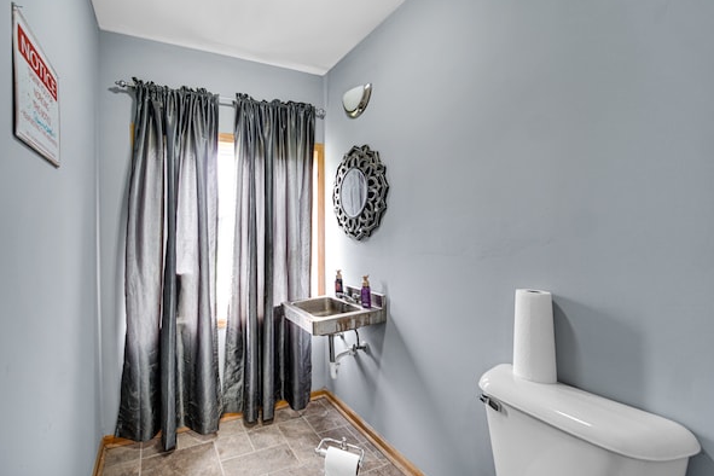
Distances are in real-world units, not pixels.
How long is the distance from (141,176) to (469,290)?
6.64 feet

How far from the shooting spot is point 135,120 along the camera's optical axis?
2287 mm

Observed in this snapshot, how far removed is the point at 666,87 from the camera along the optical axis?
1.01 metres

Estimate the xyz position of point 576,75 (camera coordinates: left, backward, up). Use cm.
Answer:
(-73, -122, 54)

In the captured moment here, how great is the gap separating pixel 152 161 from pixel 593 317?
2420 mm

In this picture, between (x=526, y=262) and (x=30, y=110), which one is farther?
(x=526, y=262)

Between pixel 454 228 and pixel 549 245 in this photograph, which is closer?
pixel 549 245

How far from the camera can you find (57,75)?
131 cm

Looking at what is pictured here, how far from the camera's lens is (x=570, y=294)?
1.23m

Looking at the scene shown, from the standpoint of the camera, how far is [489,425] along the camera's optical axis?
1279 mm

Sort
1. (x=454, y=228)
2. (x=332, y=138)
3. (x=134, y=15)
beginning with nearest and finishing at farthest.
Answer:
(x=454, y=228) < (x=134, y=15) < (x=332, y=138)

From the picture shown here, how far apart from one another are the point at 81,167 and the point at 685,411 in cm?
244

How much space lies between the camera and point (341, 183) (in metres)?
2.56

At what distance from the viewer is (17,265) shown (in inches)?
37.4

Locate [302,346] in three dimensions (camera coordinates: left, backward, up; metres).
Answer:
(0.40, -2.70, -0.80)

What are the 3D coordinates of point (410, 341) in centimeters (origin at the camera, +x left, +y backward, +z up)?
(-29, -198, -56)

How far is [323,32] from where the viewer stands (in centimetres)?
232

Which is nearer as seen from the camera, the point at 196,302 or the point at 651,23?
the point at 651,23

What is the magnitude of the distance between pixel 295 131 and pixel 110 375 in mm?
2023

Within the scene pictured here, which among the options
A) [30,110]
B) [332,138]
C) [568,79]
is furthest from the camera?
[332,138]

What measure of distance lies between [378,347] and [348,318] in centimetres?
33

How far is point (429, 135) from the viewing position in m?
1.85

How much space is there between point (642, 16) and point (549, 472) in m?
1.35
